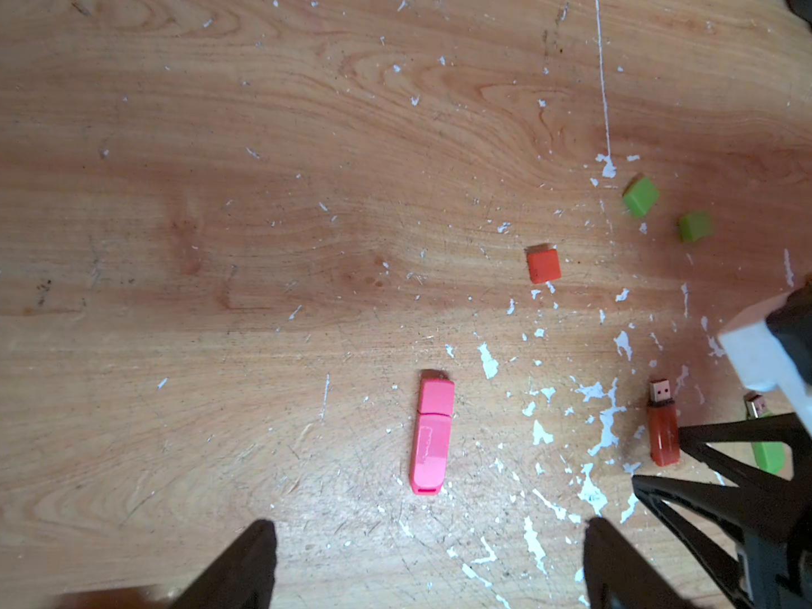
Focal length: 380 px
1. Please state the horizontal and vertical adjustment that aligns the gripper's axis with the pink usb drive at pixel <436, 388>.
right: 0.4 cm and down: 3.3 cm
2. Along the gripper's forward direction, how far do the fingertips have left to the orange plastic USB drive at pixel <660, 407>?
~13.7 cm
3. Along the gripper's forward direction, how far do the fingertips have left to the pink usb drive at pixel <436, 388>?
~10.6 cm
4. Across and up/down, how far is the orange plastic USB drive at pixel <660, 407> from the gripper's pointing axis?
right: 15.3 cm and down: 7.0 cm
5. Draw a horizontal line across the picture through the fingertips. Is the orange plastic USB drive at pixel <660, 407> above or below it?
above
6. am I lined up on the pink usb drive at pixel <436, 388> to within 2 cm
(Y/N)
N
